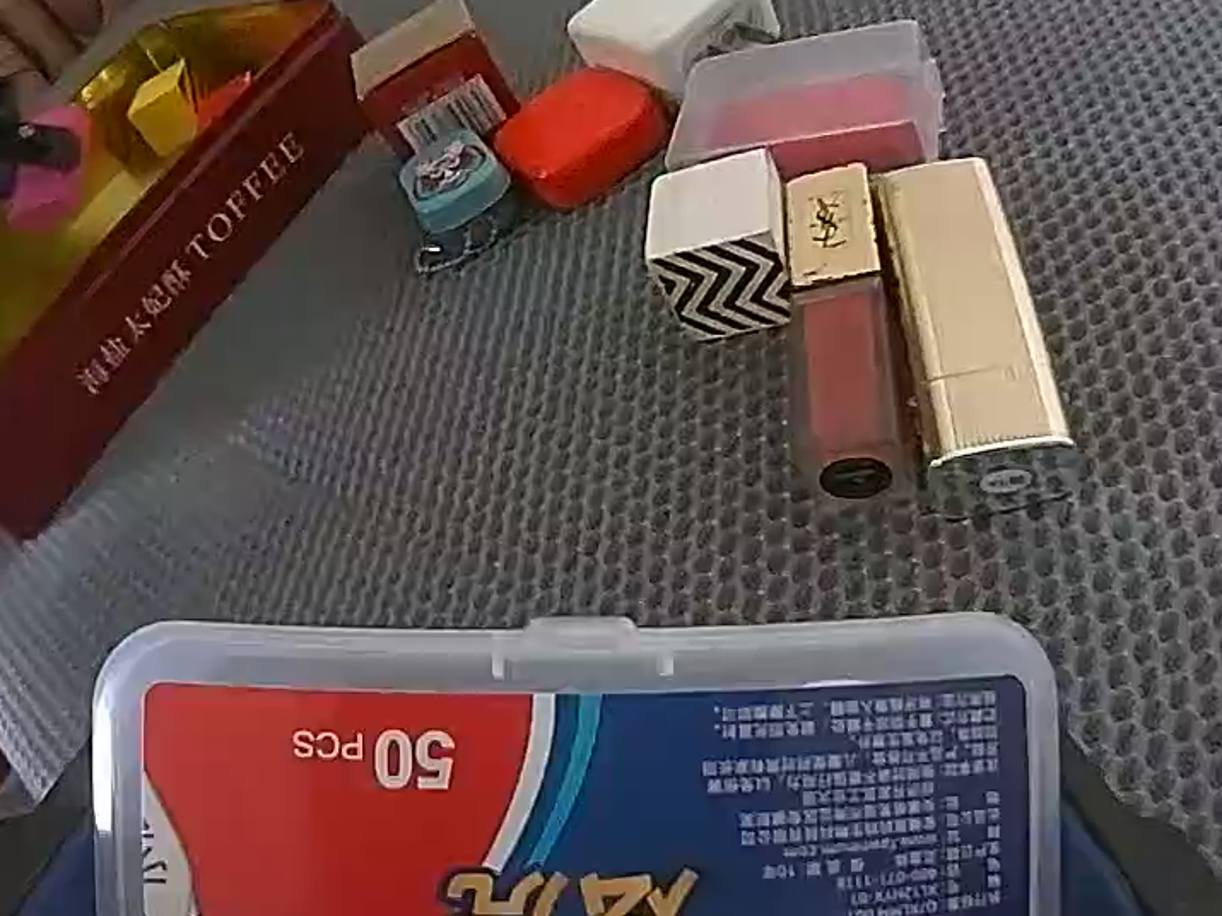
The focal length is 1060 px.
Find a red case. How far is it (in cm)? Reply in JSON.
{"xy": [578, 135], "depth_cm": 31.4}
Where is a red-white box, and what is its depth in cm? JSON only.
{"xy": [433, 81], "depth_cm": 32.6}
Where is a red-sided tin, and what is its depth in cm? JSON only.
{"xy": [176, 286], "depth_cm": 36.3}
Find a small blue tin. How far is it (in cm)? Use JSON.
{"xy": [453, 192], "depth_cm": 31.9}
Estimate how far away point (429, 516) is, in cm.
27.3
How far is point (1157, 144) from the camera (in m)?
0.232
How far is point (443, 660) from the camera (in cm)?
9.1
